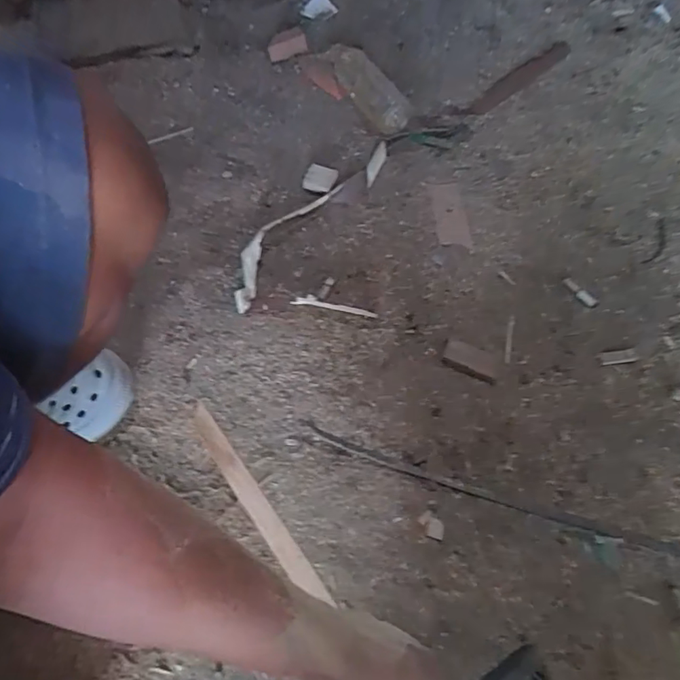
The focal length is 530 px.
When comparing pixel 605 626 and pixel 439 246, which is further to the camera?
pixel 439 246

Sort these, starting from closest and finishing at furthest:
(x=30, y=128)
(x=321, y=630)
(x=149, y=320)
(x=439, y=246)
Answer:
(x=30, y=128), (x=321, y=630), (x=149, y=320), (x=439, y=246)

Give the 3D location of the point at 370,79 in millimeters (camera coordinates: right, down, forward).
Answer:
(50, -425, 872)

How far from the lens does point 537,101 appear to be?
2.796 ft

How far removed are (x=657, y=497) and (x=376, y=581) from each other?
319 millimetres

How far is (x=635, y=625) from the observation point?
0.523 meters

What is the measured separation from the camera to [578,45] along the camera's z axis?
89.5 centimetres

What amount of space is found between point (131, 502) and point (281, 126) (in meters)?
0.706

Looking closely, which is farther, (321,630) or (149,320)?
(149,320)

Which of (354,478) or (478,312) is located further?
(478,312)

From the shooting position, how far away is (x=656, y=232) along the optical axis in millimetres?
740

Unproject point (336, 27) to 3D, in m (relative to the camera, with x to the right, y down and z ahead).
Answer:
(-0.005, -0.552, 0.943)

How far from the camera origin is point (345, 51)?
873 millimetres

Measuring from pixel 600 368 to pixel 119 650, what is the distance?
2.023 feet

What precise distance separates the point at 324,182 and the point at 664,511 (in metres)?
0.595

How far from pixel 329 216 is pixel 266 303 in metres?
0.170

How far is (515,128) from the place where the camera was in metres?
0.827

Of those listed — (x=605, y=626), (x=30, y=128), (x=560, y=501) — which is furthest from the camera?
(x=560, y=501)

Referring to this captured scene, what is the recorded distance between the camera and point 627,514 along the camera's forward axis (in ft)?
1.885

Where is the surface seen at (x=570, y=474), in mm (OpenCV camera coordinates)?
(258, 151, 599)

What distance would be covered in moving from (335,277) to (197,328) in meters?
0.193

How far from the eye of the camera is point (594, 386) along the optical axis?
652mm

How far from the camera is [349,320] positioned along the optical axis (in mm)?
690
